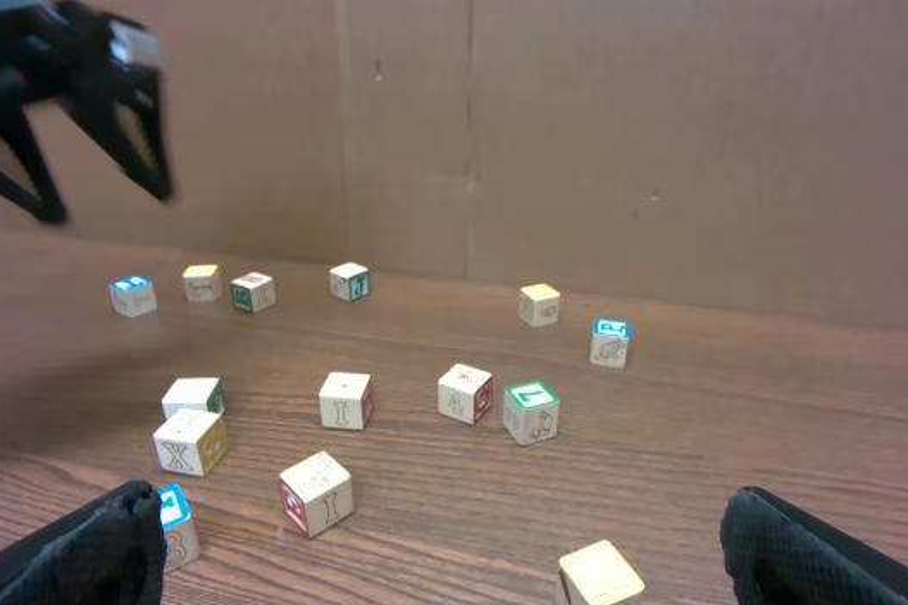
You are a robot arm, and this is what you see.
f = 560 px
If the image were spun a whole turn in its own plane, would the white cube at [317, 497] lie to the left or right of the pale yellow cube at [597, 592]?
Left.
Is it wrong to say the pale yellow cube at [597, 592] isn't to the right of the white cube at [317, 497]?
Yes.
